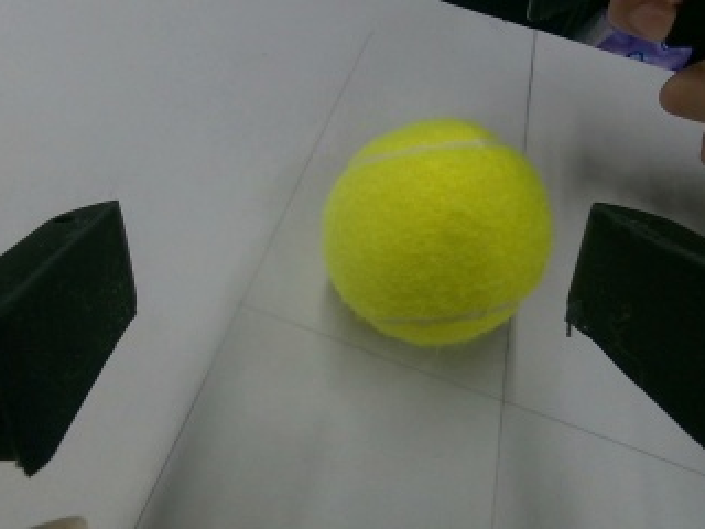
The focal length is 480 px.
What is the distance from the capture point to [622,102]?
283mm

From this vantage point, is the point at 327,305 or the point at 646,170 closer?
the point at 327,305

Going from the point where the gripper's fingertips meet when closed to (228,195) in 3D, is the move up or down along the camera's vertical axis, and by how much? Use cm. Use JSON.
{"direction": "up", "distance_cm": 2.2}

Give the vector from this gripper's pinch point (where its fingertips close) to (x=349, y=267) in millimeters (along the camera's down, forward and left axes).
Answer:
(5, 24, -1)

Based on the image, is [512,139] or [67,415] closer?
[67,415]

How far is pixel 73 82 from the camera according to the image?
199 millimetres

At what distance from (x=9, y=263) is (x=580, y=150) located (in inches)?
9.93

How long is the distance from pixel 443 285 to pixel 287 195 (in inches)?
3.59

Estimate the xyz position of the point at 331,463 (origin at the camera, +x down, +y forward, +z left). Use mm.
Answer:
(57, 136, 6)

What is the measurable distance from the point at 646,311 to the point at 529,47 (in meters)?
0.275

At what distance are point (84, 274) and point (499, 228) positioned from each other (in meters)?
0.092

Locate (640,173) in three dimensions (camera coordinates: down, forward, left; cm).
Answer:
(-4.6, 24.8, -14.4)

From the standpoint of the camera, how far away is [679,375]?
0.065 meters

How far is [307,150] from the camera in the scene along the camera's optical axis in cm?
20.6

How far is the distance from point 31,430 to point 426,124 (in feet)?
0.382

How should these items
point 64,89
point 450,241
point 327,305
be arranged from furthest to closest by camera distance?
point 64,89 → point 327,305 → point 450,241

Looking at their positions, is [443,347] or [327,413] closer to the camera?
[327,413]

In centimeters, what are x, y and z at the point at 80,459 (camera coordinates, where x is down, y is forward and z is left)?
(5.2, 12.2, 7.2)

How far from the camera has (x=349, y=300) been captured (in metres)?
0.142

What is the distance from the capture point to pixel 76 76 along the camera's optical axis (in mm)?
202

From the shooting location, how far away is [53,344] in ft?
0.216

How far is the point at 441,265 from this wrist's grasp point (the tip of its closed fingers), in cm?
2.7

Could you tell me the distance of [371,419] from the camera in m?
0.146

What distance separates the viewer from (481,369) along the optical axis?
0.165 meters

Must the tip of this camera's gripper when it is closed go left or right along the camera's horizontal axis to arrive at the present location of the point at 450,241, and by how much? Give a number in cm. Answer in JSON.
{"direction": "right", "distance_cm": 2.6}

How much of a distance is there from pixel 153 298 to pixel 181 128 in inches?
3.26

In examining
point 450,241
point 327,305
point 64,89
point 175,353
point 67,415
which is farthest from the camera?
point 64,89
